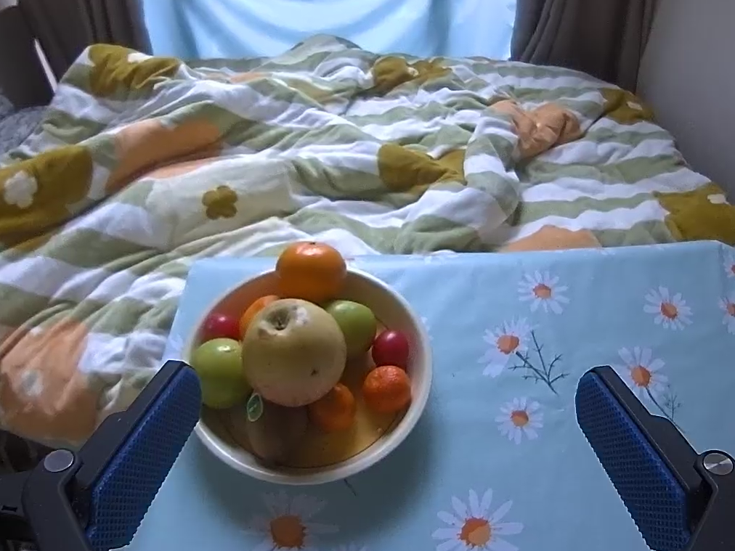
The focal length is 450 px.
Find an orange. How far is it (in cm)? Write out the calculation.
Pixel: (311, 271)
Endpoints: (276, 264), (344, 278)
Apparent size = sqrt((344 - 276)**2 + (278 - 264)**2) = 69 px
Real size ~ 5.6 cm
Distance from the camera = focal length * real size / apparent size = 450 * 5.6 / 69 = 36.5 cm
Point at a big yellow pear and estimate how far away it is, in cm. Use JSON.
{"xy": [294, 352], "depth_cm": 26.4}
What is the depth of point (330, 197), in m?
0.809
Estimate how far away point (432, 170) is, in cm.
81.2
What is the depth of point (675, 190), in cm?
77.9
